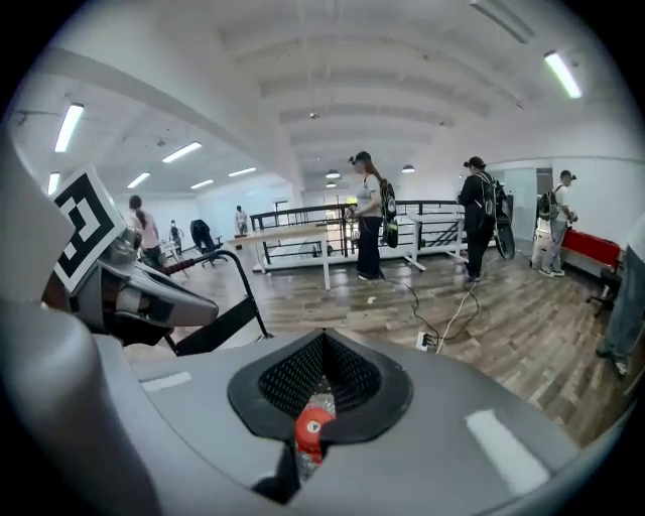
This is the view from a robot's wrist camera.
(1) Which object, the spot at column 254, row 236 or the spot at column 394, row 119, has more distance to the camera?
Solution: The spot at column 394, row 119
(2) Is the gap between the camera and the spot at column 405, row 125 smaller than 200 centimetres? (Y/N)
Solution: N
(3) Guess how far the spot at column 231, row 296 is from the lens. Don't use digits.
Solution: One hundred eighty centimetres
(4) Please verify whether the lens is less than 290 centimetres from the spot at column 359, row 298. (Y/N)
Solution: Y
(5) Could you estimate how far the spot at column 340, row 324 is from the camera? Don't use digits.
Solution: One hundred twenty-three centimetres
(6) Camera distance of the spot at column 382, row 213? Don't use digits.
Solution: One hundred sixty-four centimetres
(7) Estimate the true distance between the spot at column 340, row 324 and the spot at column 394, row 119. Don't use digits.
Solution: Five hundred forty-seven centimetres
(8) Now find how far the spot at column 359, row 298 is from the spot at column 405, row 125. Don't use digits.
Solution: Five hundred forty-six centimetres
